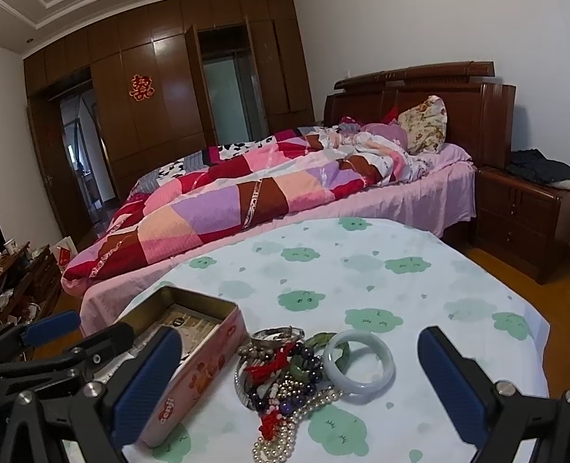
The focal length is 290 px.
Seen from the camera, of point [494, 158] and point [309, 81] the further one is point [309, 81].
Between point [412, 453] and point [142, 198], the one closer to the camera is point [412, 453].
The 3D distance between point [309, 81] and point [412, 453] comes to 13 feet.
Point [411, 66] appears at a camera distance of 6 feet.
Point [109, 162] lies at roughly 9 feet from the camera.
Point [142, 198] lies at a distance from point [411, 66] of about 7 feet.
